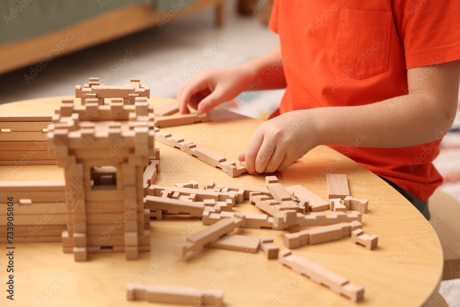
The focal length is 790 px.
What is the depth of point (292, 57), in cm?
120.6
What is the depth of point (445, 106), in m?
1.045
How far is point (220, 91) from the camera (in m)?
1.183
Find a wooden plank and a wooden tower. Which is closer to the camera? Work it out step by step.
Wooden plank: pixel (181, 119), depth ≈ 115.3 cm
Wooden tower: pixel (104, 170), depth ≈ 83.9 cm
Depths: 83.9 < 115.3
Answer: wooden tower
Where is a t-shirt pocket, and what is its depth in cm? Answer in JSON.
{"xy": [363, 43], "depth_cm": 111.5}
